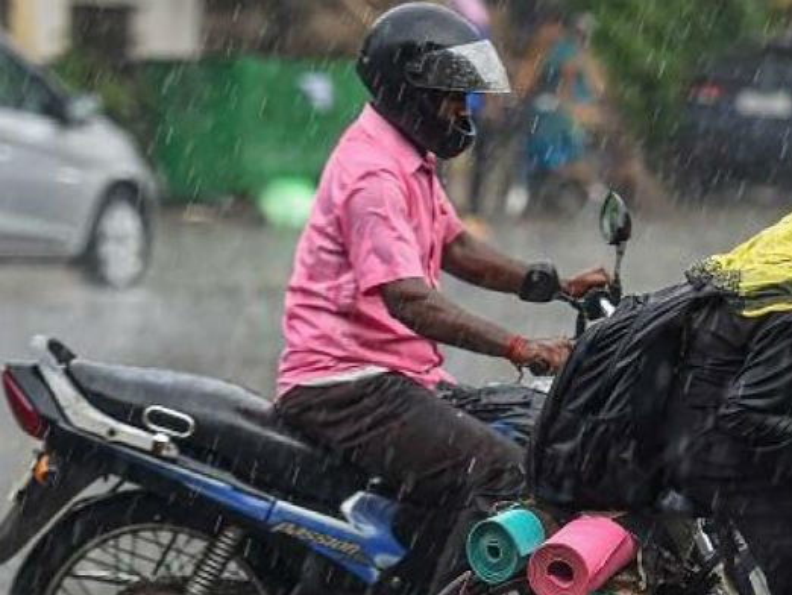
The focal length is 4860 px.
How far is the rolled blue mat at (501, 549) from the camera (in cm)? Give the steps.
Opposite edges: (467, 564), (544, 525)
True span: about 16.3 cm
Apparent span = sqrt((544 - 467)^2 + (564 - 525)^2) = 86 px
Depth = focal length * true span / apparent span = 4860 * 16.3 / 86 = 921.1 cm
